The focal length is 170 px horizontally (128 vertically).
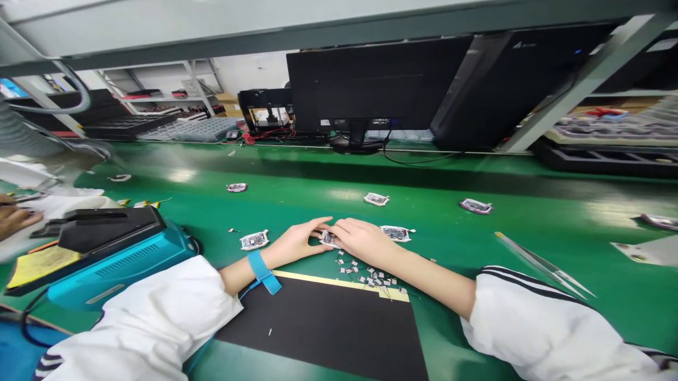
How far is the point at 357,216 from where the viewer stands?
0.39 metres

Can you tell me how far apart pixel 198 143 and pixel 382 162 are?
81.0 centimetres

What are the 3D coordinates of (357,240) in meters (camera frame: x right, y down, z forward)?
(0.024, 0.095, 0.263)

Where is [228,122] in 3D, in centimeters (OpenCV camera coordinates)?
(-56.5, -46.3, 80.4)

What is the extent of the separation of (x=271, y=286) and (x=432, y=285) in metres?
0.21

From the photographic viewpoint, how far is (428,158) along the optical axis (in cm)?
63.9

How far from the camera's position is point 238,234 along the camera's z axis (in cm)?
32.0

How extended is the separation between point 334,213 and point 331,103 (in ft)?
1.52

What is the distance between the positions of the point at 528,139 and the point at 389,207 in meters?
0.53

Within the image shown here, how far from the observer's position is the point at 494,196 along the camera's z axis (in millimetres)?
501

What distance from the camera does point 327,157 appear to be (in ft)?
2.31

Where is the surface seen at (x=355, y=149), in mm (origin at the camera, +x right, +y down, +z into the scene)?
(56, -205, 678)

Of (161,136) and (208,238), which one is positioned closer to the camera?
(208,238)

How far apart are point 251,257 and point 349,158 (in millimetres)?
556

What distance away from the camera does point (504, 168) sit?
0.68m

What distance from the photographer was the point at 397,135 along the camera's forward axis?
716 mm

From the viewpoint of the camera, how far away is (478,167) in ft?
2.23

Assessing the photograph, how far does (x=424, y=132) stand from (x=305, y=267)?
74.9 cm

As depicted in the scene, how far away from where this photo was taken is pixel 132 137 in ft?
2.25
